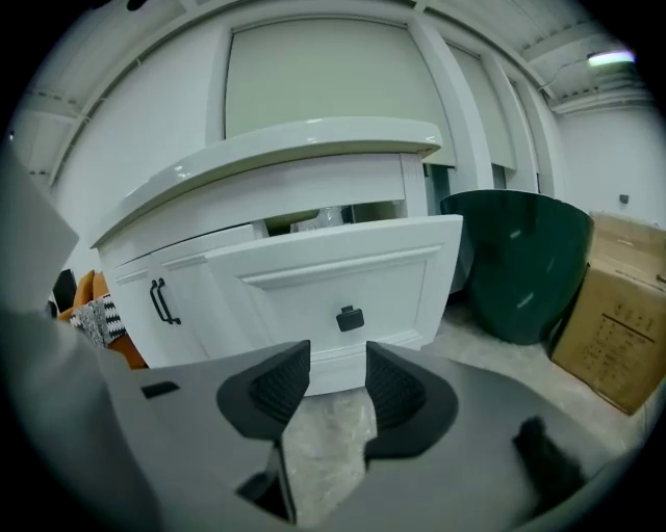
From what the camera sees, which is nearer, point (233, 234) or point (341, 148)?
point (341, 148)

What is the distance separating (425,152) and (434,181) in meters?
1.131

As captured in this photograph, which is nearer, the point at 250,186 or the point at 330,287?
the point at 330,287

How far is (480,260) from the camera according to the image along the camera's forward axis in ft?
1.776

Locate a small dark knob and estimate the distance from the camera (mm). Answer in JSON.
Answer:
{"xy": [350, 319], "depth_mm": 176}

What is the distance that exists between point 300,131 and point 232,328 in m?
0.420

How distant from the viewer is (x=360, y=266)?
15.8 centimetres

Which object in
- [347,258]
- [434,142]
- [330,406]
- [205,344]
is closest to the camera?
[347,258]

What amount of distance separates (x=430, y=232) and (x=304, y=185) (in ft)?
0.707

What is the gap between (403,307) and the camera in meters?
0.195

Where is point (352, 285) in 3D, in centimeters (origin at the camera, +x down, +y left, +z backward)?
(2.1, -1.9, -16.8)

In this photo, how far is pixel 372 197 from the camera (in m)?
0.275

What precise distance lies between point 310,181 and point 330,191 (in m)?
0.040

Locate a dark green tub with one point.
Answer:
(521, 261)

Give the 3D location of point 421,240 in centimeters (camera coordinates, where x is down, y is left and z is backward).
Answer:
(-2.7, -9.4, -15.6)

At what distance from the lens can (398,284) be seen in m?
0.177

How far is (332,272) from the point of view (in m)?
0.157

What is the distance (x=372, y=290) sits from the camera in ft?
0.576

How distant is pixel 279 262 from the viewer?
0.476 ft
